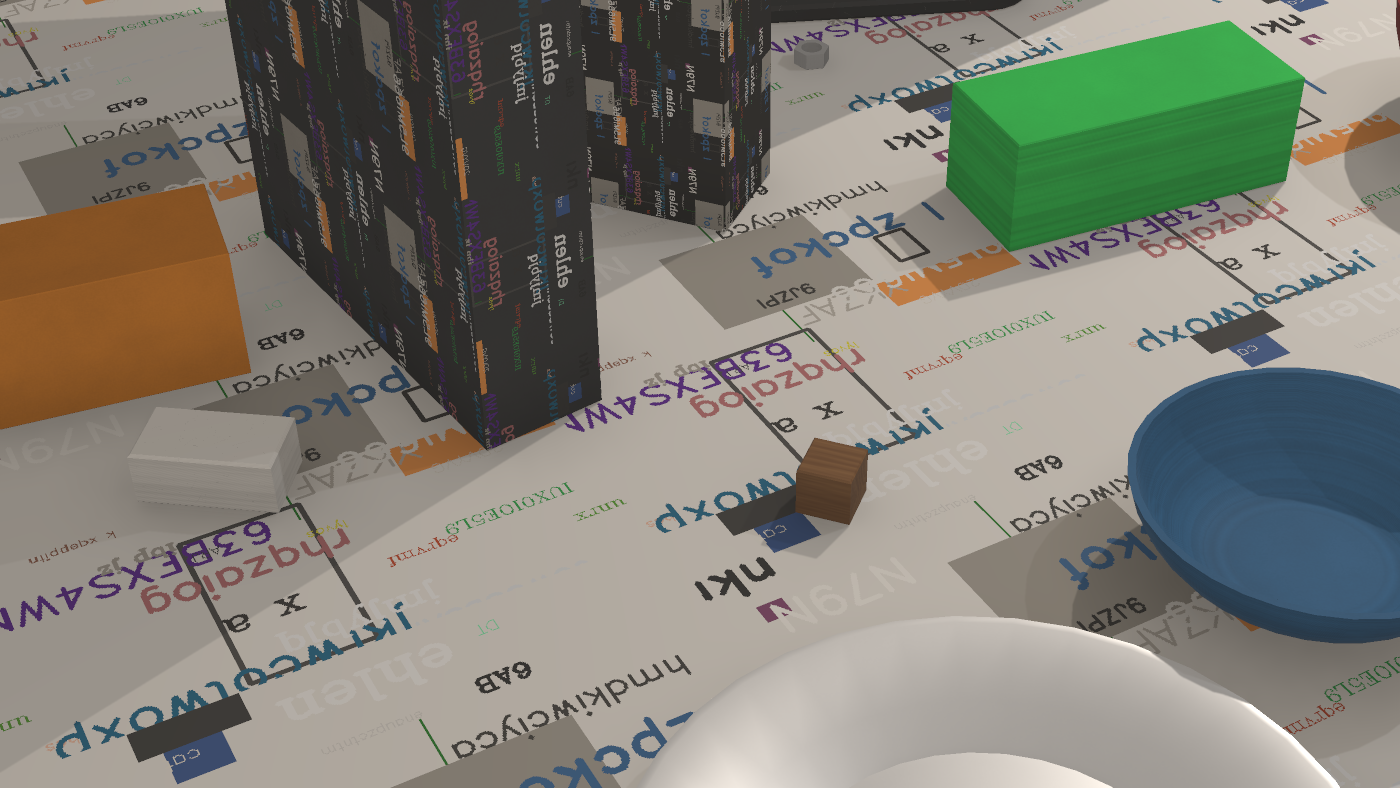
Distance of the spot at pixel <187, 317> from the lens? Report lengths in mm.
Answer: 836 mm.
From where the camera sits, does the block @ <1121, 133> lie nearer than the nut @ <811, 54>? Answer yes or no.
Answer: Yes.
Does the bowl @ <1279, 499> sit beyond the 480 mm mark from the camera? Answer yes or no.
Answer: Yes.
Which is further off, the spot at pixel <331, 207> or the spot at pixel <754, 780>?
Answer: The spot at pixel <331, 207>.
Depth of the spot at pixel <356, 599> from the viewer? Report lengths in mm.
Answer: 754 mm.
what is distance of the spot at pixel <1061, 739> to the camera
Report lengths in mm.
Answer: 685 mm.
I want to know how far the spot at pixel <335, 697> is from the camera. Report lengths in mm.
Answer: 715 mm.
